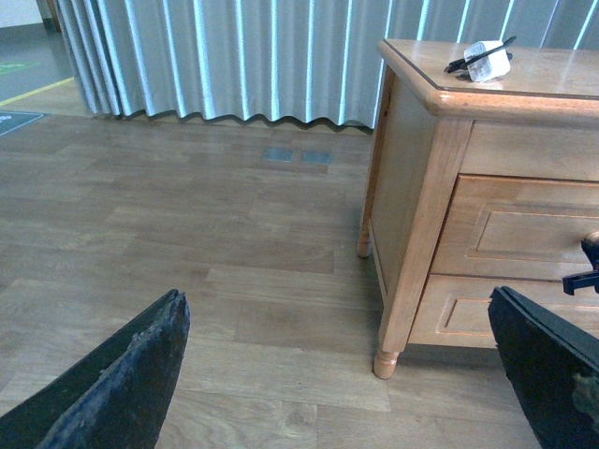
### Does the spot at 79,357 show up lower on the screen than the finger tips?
Yes.

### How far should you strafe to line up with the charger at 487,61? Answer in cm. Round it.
Right 18 centimetres.

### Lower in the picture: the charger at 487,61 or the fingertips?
The fingertips.

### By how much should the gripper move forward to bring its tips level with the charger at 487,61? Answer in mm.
339 millimetres.

